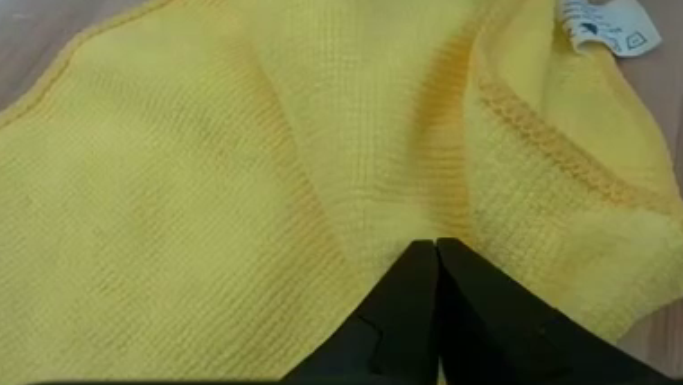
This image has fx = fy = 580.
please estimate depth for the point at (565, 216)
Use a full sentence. Measured from the camera, the point at (565, 216) is 106 millimetres away.
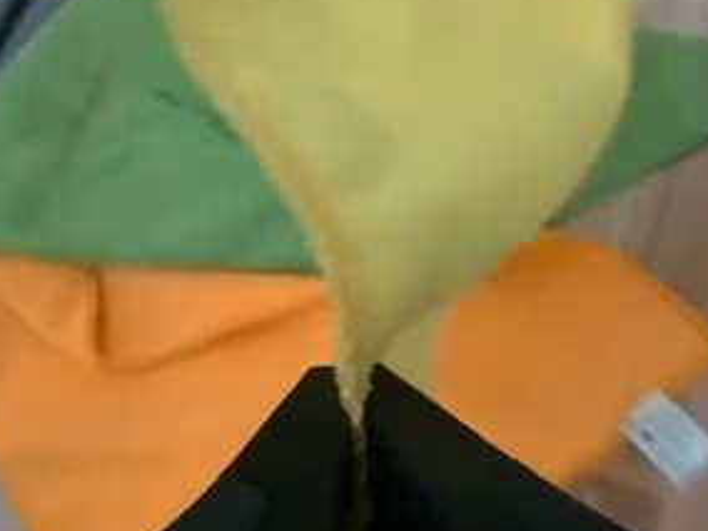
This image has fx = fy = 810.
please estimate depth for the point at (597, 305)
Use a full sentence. Measured from the camera, the point at (597, 305) is 326 millimetres away.
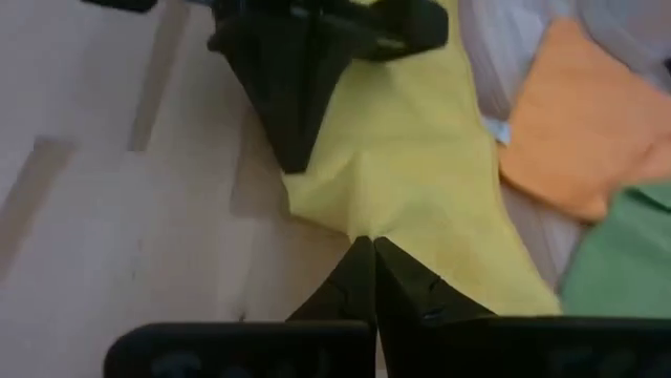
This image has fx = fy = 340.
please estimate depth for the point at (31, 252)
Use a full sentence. Measured from the camera, the point at (31, 252) is 134 millimetres away.
